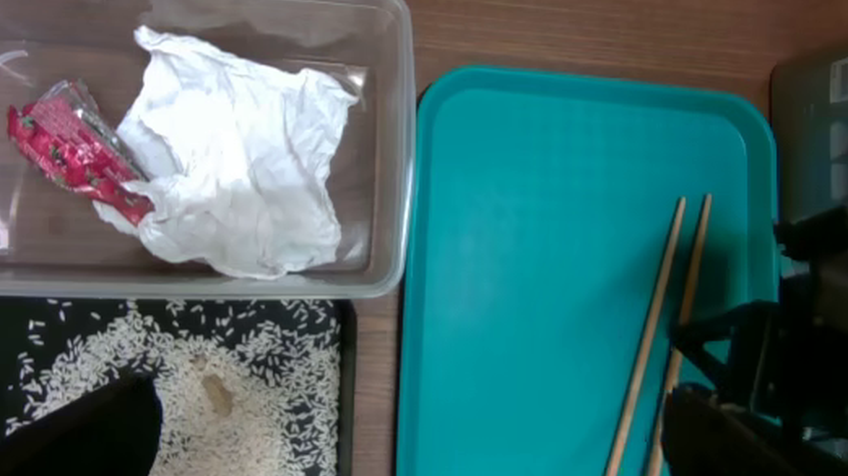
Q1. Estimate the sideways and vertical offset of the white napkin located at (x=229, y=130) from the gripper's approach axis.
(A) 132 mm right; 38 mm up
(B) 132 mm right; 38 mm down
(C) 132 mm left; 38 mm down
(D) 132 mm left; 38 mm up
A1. C

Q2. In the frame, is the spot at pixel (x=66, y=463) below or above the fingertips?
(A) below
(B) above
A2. A

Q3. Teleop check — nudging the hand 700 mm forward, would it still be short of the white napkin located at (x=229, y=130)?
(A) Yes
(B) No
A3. B

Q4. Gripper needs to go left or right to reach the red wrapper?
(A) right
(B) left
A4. B

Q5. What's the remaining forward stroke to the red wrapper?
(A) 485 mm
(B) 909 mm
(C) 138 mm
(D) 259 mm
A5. D

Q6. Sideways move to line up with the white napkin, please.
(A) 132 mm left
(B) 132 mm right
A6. A

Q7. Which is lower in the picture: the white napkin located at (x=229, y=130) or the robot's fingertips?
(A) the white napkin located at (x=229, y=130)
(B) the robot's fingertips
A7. B

